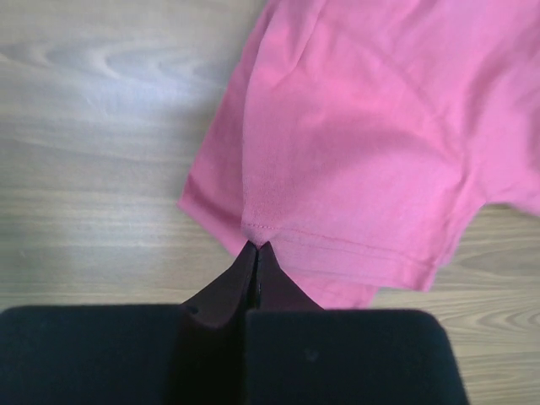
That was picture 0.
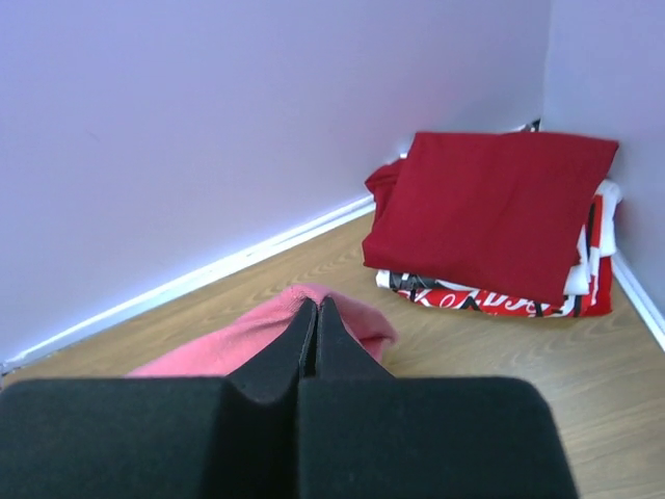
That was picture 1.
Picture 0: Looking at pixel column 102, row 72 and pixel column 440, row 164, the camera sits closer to pixel column 102, row 72.
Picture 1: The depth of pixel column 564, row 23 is 467 millimeters.
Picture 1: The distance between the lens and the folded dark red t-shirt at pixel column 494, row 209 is 485 millimeters.
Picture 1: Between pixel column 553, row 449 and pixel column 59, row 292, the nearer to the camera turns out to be pixel column 553, row 449.
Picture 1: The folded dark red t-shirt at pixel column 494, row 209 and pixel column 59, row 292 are 716 millimeters apart.
